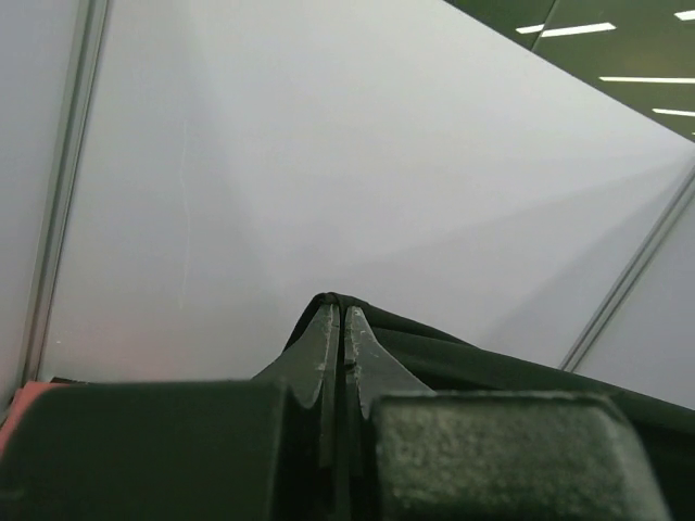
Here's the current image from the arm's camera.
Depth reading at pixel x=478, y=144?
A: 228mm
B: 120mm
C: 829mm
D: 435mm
C
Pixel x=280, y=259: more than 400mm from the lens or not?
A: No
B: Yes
B
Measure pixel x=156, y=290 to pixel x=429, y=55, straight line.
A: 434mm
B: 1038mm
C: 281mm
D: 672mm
D
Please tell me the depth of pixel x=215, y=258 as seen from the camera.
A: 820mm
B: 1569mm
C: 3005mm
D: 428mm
A
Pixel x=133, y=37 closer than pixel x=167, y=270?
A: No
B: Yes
B
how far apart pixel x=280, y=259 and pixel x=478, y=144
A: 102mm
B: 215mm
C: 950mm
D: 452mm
D
